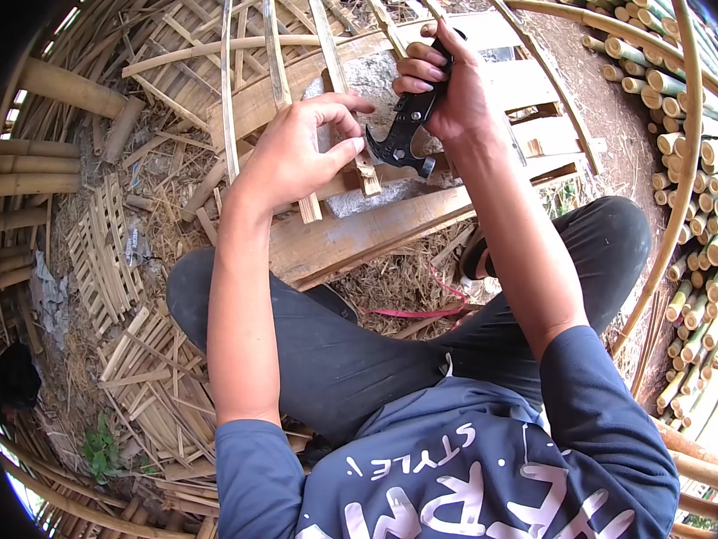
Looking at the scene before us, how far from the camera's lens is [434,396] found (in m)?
0.32

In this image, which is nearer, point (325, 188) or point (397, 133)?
point (397, 133)

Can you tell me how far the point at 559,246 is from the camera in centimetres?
23.3

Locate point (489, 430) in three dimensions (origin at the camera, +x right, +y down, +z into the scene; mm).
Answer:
(132, 166, 225)

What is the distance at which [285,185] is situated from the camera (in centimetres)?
20.7

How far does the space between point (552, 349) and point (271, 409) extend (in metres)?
0.32

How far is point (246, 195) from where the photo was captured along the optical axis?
0.20m

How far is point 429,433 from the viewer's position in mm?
282

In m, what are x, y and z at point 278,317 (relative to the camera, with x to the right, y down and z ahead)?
(-0.103, 0.060, 0.339)

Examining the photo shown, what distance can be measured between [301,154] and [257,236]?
7.7cm

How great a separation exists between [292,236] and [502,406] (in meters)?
0.38

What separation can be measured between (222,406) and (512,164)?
0.38 meters

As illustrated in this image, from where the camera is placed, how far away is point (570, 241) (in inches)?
12.01

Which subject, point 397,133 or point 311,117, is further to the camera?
point 397,133

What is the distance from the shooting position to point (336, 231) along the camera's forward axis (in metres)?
0.39

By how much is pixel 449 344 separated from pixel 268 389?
0.28 meters

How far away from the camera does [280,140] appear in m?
0.20

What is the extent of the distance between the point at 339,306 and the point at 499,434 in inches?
19.07

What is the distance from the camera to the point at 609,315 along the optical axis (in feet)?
0.86

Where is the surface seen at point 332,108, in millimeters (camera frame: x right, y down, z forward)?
(-26, -143, 214)
